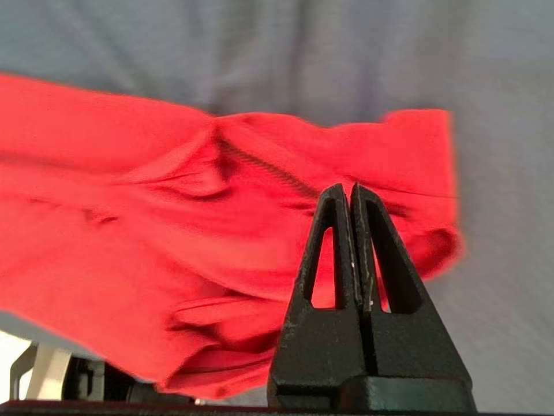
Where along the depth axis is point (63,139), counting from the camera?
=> Estimated at 10.3 inches.
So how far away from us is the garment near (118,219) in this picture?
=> The garment near (118,219) sits about 9.7 inches away.
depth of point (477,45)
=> Somewhere near 8.0 inches.
